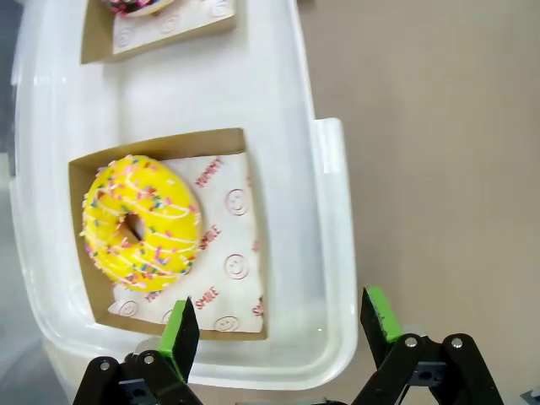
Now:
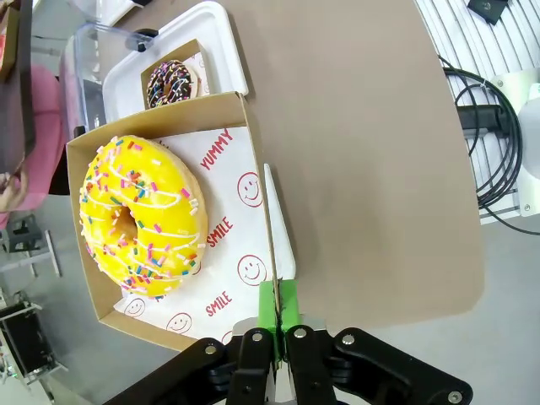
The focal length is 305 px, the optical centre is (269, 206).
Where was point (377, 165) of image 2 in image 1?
[514, 171]
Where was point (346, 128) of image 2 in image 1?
[478, 97]
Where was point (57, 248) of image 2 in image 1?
out of view
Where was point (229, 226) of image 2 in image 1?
moved
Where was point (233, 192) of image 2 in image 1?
moved
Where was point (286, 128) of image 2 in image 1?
[375, 67]
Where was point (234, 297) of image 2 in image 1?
moved
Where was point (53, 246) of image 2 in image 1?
out of view
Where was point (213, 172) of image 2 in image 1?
moved
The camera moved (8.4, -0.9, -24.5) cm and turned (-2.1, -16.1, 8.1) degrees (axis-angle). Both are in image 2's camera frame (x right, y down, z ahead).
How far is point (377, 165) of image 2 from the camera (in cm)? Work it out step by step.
In image 1: (514, 171)
Lens distortion: too large to triangulate
Depth ≈ 36.1 cm
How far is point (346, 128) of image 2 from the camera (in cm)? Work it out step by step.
In image 1: (478, 97)
Lens distortion: too large to triangulate
Depth ≈ 36.9 cm
